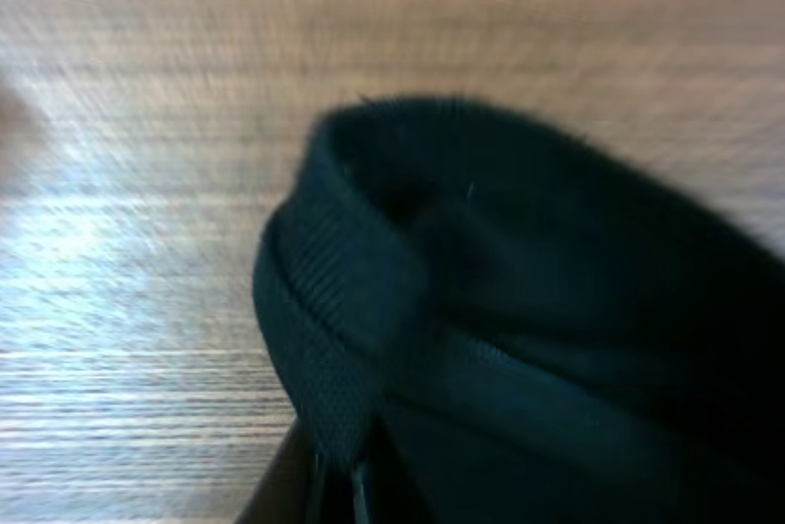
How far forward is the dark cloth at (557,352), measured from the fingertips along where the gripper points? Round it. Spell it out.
Three centimetres
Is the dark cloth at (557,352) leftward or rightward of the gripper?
Right
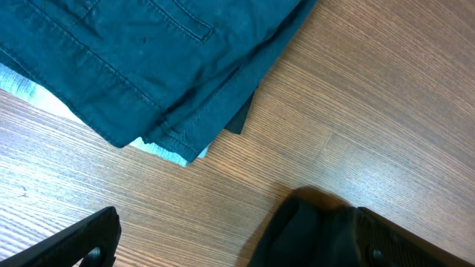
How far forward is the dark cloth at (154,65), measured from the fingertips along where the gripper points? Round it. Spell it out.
Nine centimetres
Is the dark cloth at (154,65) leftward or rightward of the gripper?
Left
